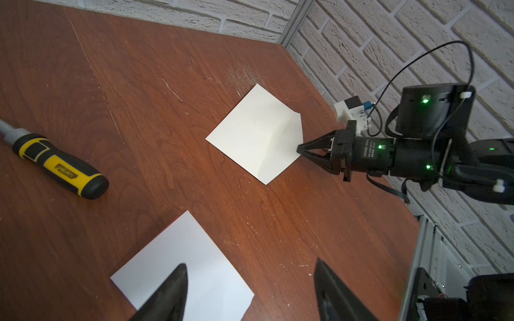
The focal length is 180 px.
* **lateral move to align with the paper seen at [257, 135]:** 16 millimeters right
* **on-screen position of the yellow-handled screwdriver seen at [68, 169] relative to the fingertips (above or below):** above
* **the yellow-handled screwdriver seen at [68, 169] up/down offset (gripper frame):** 8 millimeters up
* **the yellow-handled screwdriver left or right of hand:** left
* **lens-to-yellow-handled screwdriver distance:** 175 millimeters
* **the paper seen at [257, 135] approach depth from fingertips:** 293 millimeters
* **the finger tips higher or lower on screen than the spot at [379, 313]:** higher
